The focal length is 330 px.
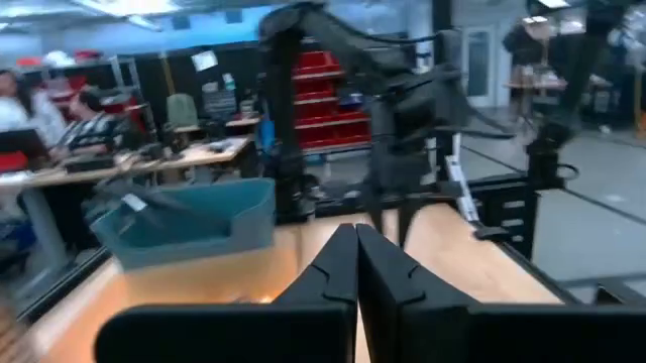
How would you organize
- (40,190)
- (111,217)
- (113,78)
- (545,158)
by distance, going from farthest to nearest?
(113,78), (40,190), (545,158), (111,217)

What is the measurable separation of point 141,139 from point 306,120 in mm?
1772

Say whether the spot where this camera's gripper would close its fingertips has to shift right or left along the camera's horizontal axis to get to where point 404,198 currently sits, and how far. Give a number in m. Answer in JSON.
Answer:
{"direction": "right", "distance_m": 0.088}

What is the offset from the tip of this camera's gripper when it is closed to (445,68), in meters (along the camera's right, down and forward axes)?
(0.130, -0.155, 0.271)

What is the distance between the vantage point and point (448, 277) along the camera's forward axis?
0.476m

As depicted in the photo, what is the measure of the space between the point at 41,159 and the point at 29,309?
2337mm

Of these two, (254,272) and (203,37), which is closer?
(254,272)

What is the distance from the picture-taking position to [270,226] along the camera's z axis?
540 millimetres

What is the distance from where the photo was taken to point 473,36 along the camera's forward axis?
430.3cm

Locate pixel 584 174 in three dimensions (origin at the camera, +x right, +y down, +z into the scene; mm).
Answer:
(2497, -90, 3113)

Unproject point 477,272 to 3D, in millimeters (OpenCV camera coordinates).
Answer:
(226, 131, 482)

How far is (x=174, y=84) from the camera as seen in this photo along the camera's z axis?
362.7 cm

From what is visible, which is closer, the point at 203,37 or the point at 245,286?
the point at 245,286

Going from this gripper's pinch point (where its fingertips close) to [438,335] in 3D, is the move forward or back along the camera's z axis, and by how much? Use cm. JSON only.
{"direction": "back", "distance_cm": 6.7}

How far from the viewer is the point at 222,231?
2.092 ft

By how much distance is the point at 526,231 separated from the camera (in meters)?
0.758

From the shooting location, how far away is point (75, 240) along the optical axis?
2.477 meters

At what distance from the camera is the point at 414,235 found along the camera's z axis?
2.016 feet

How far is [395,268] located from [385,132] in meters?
0.355

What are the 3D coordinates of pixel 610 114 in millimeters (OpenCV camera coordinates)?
(3406, -837, 3869)

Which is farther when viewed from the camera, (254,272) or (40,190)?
(40,190)

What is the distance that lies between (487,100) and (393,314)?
16.651ft

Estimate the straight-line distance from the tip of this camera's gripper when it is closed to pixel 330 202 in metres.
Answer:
0.648

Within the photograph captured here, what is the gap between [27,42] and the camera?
3.749 meters

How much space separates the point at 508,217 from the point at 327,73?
128.68 inches

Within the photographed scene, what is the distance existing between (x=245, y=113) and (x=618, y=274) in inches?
131.78

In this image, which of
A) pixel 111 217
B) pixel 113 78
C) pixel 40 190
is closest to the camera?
pixel 111 217
